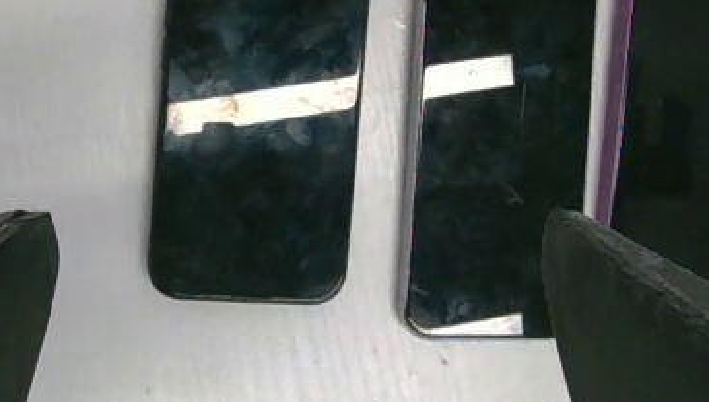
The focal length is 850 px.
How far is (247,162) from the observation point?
30.0cm

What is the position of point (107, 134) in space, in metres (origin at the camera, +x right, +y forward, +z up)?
(-0.086, 0.289, 0.023)

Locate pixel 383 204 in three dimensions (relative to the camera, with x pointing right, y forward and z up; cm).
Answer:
(1.0, 31.9, -0.1)

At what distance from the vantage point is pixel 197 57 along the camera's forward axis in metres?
0.292

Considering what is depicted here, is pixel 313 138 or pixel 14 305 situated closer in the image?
pixel 14 305

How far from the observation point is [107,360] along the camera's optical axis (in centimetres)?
29.5

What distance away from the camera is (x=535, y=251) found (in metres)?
0.330

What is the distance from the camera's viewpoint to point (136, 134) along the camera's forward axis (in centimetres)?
29.1

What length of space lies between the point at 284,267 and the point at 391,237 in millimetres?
43

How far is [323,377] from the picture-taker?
0.317 metres

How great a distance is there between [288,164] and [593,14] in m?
0.132

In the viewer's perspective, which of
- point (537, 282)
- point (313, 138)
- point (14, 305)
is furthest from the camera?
point (537, 282)

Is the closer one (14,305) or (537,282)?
(14,305)

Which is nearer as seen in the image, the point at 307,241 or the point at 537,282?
the point at 307,241

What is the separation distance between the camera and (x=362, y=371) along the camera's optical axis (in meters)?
0.321

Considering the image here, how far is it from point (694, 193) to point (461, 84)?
109 mm

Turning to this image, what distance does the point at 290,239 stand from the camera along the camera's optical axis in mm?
307

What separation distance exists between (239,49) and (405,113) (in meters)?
0.067

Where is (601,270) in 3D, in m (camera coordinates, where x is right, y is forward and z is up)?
(0.035, 0.123, -0.010)

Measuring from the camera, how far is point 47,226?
0.148 meters

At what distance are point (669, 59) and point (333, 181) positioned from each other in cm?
14.5

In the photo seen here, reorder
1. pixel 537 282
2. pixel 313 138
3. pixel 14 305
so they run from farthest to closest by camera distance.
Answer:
pixel 537 282 → pixel 313 138 → pixel 14 305

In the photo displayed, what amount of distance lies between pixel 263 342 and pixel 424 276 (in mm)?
64
